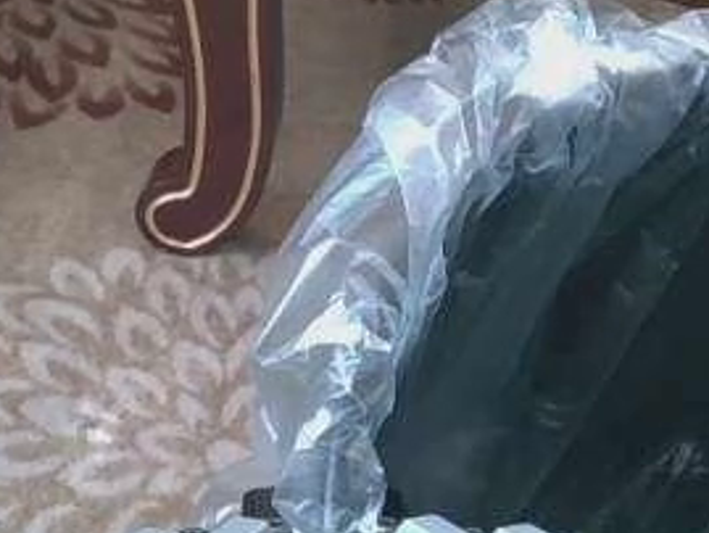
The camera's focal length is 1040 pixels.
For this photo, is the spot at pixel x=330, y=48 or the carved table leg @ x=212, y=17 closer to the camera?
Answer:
I'd say the carved table leg @ x=212, y=17.
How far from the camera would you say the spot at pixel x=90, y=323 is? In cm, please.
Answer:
About 74.9 centimetres from the camera.
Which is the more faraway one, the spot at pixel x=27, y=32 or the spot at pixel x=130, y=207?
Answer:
The spot at pixel x=27, y=32 lies farther out.
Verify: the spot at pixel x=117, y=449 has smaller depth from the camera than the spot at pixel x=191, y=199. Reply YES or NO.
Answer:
YES.
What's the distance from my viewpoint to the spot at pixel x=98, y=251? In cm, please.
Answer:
80.9 centimetres.
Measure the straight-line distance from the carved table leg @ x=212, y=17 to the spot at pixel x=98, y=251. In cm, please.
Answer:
approx 21.9 centimetres
